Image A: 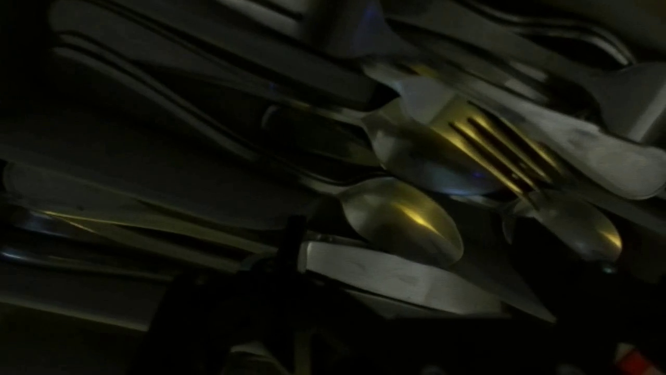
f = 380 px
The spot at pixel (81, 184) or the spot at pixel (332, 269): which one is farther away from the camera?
spot at pixel (332, 269)
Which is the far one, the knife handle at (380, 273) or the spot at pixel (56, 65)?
knife handle at (380, 273)
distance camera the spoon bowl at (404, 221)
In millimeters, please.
181
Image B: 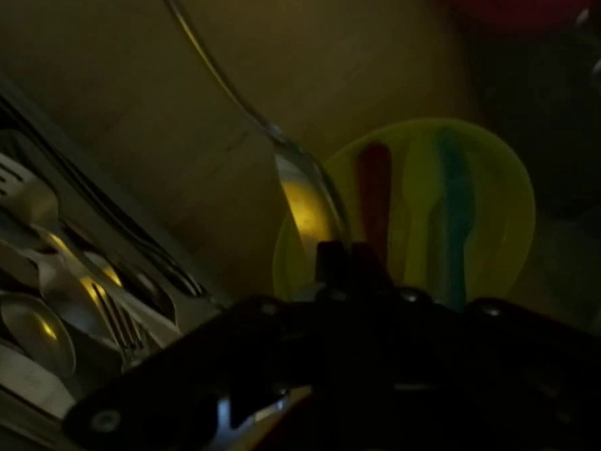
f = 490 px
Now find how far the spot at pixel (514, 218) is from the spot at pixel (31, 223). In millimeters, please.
307
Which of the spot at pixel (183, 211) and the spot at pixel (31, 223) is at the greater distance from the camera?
spot at pixel (183, 211)
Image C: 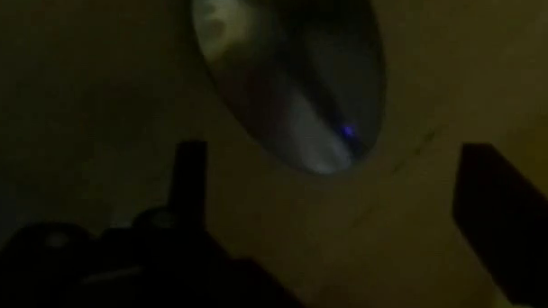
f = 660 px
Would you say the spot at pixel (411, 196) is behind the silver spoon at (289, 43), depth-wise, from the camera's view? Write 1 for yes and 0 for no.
1
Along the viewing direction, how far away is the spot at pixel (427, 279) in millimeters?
228
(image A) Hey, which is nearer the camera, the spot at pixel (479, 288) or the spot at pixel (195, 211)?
spot at pixel (195, 211)
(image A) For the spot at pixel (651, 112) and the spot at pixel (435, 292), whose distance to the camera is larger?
spot at pixel (435, 292)
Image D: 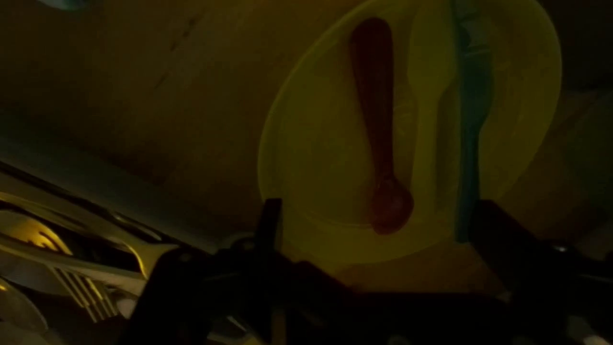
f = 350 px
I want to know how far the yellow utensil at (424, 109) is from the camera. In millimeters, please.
204
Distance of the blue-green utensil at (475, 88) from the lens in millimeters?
198
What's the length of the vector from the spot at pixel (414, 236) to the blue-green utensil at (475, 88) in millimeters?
117
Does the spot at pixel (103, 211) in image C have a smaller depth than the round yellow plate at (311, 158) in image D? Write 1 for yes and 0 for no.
1
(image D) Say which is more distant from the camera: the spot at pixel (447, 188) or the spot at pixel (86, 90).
spot at pixel (447, 188)
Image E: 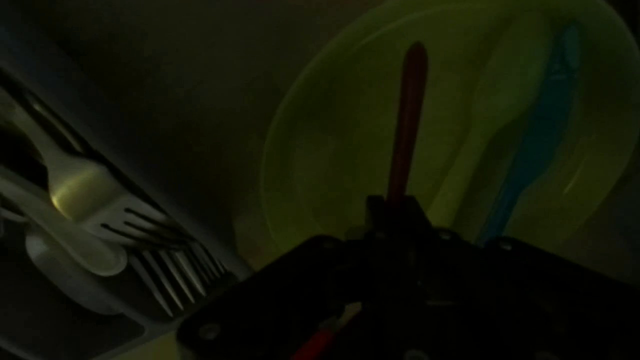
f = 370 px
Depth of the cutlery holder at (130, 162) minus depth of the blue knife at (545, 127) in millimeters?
-48
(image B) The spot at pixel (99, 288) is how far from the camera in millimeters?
282
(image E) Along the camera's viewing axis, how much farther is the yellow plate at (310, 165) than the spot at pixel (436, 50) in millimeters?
26
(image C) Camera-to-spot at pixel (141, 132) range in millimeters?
169
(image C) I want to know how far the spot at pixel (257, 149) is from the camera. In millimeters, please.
181
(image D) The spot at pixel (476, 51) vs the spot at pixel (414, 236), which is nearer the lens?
spot at pixel (476, 51)
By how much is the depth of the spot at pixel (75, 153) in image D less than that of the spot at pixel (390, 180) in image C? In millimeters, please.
50
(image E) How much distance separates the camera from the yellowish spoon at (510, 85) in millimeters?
164
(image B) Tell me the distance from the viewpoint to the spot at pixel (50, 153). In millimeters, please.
238
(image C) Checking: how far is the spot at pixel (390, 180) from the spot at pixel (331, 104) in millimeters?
50
